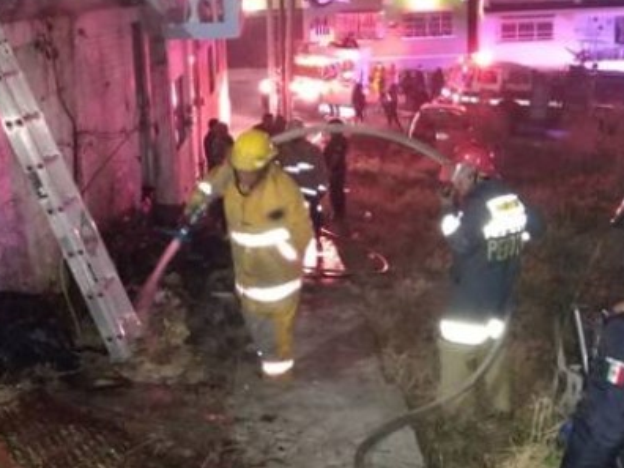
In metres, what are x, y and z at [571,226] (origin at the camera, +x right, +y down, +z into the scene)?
(2.81, -0.09, 11.59)

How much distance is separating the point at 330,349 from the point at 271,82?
18610 millimetres

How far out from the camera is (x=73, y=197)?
7.29 m

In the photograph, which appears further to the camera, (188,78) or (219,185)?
(188,78)

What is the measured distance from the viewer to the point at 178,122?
14903 mm

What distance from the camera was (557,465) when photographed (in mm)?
5278

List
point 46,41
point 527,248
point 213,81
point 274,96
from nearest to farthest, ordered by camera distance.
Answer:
point 46,41 → point 527,248 → point 213,81 → point 274,96

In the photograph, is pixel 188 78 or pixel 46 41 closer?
pixel 46 41

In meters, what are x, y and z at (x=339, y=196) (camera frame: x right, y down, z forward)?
(0.33, -0.46, 12.90)

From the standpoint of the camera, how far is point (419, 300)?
8.89m

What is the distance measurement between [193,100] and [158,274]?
30.9ft

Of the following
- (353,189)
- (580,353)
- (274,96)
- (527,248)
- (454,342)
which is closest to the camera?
(580,353)

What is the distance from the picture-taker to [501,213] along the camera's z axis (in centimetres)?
578

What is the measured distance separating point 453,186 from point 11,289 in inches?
133

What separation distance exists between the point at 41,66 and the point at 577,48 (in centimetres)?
3202

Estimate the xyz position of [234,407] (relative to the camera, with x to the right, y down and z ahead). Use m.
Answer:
(-0.47, 1.05, 6.45)

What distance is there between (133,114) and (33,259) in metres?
4.31

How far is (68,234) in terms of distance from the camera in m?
7.05

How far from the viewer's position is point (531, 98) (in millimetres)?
23722

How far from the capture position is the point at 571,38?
38.0 metres

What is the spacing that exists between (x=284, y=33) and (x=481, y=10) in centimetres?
1722

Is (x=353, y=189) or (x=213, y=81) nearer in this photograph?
(x=353, y=189)

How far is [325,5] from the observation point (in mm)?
35416
